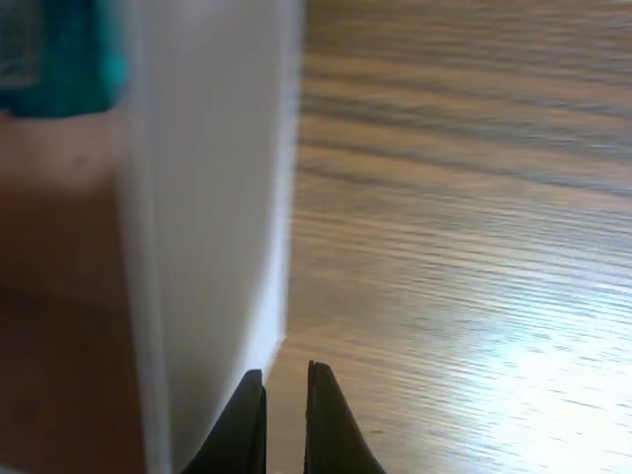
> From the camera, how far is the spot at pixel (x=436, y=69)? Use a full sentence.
The estimated depth of the spot at pixel (x=436, y=69) from the camera is 4.9 inches.
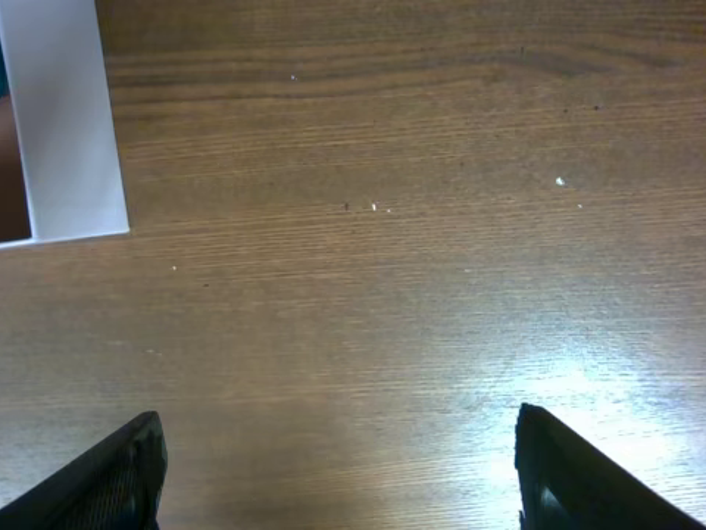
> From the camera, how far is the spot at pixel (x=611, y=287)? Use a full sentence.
The estimated depth of the spot at pixel (x=611, y=287) from the camera is 11.6 inches.
